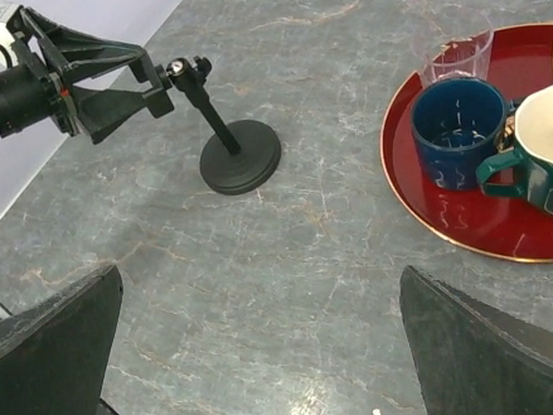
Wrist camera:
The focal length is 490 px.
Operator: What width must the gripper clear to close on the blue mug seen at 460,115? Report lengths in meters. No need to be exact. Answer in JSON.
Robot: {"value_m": 0.09}
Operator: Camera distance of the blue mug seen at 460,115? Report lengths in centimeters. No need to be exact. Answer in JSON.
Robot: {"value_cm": 51}
